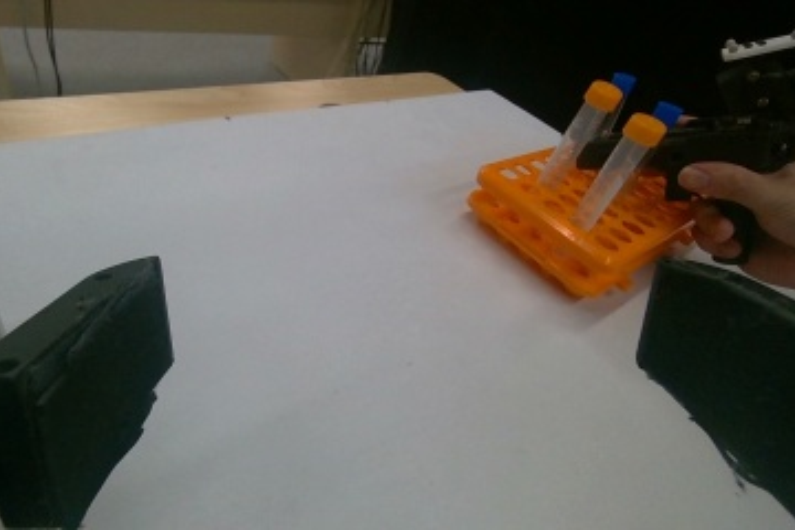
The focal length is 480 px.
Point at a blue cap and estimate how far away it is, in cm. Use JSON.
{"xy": [674, 113], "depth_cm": 31.6}
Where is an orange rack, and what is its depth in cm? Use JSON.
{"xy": [592, 259], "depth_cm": 31.7}
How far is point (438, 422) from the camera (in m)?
0.25
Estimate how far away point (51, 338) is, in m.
0.06
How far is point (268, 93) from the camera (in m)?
0.53
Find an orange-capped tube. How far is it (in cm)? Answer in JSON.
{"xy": [601, 96], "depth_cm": 31.1}
